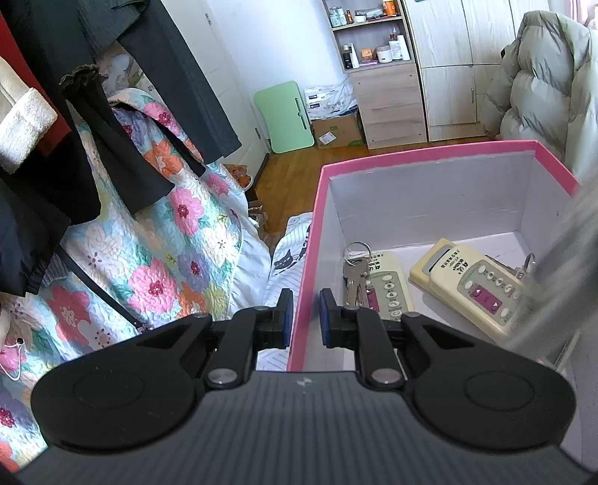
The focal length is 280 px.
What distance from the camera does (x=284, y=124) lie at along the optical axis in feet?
7.136

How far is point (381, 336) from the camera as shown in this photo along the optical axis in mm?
77

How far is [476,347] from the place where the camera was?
2.38 inches

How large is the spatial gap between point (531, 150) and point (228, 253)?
3.150ft

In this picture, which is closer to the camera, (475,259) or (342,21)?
(475,259)

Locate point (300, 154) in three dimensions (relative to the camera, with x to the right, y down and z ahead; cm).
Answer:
(-0.8, -60.2, 218.6)

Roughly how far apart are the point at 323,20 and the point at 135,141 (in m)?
1.566

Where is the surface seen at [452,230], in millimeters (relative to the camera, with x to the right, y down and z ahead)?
(149, 2, 246)

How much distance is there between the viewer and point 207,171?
3.194 ft

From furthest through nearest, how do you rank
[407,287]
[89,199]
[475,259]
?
[89,199], [407,287], [475,259]

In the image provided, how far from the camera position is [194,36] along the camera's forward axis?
140.6cm

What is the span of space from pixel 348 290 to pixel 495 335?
0.428 feet

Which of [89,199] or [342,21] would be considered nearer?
[89,199]

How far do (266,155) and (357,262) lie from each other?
216.2cm

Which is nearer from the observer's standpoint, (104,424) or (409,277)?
(104,424)

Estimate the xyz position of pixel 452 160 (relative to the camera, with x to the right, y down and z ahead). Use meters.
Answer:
(0.123, -0.056, 0.199)

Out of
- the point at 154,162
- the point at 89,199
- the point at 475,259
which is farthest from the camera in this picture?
the point at 154,162

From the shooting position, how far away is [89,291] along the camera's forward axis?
50.8 centimetres

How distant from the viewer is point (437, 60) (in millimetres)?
1341

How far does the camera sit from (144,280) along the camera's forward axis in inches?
24.35

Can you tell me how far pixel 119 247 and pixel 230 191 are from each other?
581 mm

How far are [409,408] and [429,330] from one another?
1.40 inches

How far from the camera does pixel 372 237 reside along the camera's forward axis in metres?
0.267
